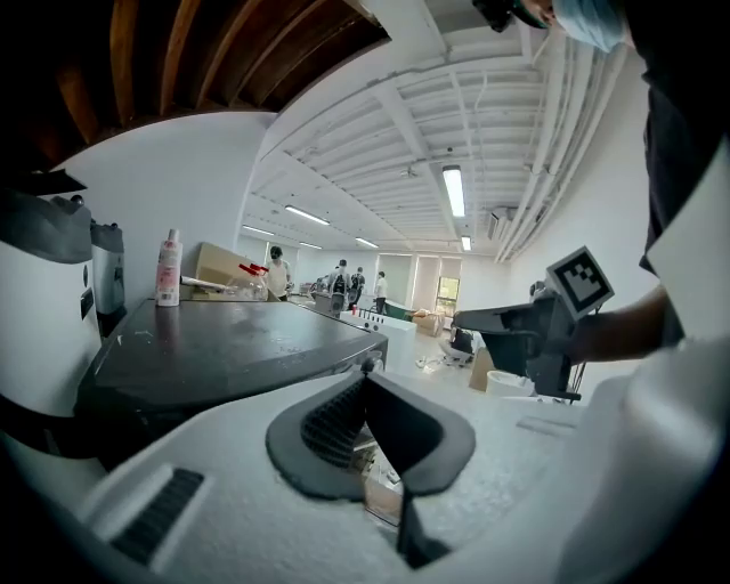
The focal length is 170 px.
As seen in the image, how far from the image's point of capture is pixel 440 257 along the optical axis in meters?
4.496

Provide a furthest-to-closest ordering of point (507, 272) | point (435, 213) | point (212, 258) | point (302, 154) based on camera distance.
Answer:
point (507, 272), point (435, 213), point (302, 154), point (212, 258)

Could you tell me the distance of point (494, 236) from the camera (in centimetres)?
320.6

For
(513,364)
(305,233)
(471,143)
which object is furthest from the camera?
(305,233)

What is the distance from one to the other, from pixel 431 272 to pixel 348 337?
4.572 m

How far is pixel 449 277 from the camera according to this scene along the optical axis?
439.9cm

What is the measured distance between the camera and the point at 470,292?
13.764ft

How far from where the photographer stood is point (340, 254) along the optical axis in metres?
5.106

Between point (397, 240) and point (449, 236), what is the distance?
4.729 feet

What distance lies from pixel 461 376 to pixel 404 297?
8.621 ft

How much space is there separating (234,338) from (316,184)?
3.161m

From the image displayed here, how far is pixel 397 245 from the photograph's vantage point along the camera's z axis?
15.641 ft

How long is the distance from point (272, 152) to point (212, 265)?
1.605 m

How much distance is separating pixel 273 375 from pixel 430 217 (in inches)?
156.79

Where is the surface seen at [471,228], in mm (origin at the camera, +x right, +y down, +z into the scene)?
(2446, -1415, 3520)

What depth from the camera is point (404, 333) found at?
2819 millimetres

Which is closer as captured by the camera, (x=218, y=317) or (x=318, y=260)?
(x=218, y=317)

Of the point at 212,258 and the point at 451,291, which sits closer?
the point at 212,258

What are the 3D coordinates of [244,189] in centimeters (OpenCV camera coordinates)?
(-110.3, -90.7, 124.6)

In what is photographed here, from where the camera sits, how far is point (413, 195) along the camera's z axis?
9.049 feet

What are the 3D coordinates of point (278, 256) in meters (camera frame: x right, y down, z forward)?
(-1.515, -0.582, 2.780)

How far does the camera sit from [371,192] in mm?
2902

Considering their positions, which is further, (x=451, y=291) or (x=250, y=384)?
(x=451, y=291)
